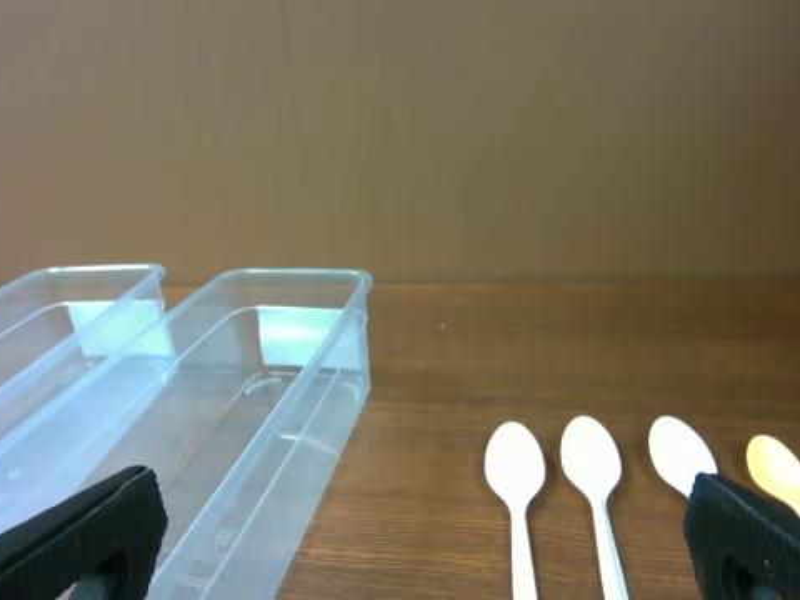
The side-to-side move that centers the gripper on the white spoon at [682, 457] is 162 mm to the right.
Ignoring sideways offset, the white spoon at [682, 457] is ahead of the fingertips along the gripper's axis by 197 mm.
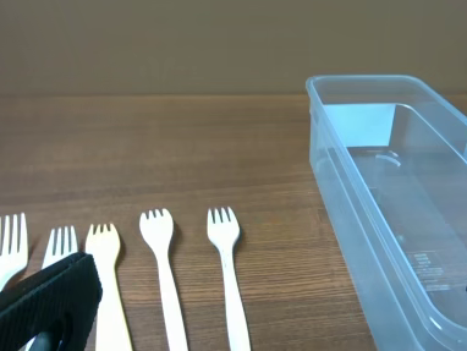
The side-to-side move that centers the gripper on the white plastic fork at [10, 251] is 232 mm to the left.
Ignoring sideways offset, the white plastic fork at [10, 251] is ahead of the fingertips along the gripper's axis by 179 mm.
